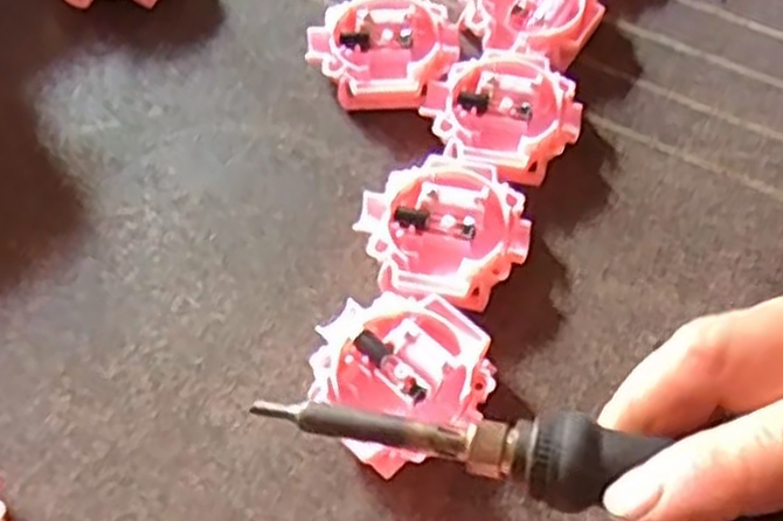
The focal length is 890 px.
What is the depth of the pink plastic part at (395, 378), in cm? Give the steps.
Endpoints: (347, 447), (488, 335)
Physical size ≈ 5.5 cm
Size in pixels = √((488 − 347)² + (447 − 335)²) = 180 px
Depth = focal length × physical size ÷ size in pixels = 890 × 5.5 ÷ 180 = 27.2 cm
